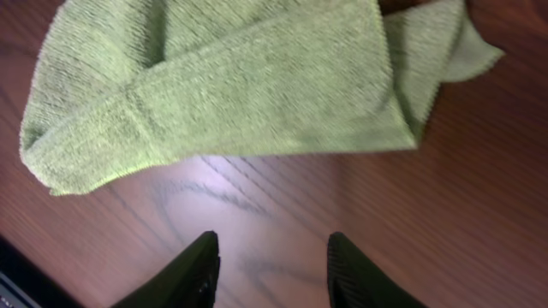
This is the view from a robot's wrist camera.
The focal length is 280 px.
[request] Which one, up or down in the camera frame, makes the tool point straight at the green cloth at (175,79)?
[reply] Seen from the hand camera, aiming at the green cloth at (175,79) calls for a shift up.
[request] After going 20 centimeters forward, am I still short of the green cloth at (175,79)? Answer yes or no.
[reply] No
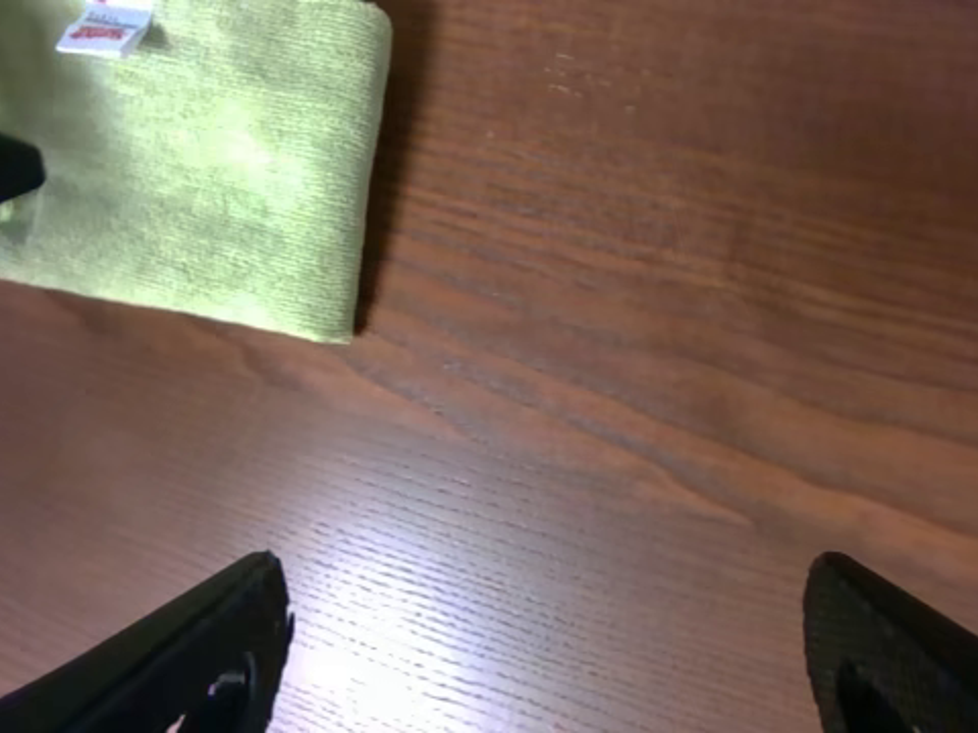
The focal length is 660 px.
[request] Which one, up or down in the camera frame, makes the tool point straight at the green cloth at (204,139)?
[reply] Seen from the hand camera, aiming at the green cloth at (204,139) calls for a shift up.
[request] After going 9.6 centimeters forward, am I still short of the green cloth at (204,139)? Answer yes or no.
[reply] Yes
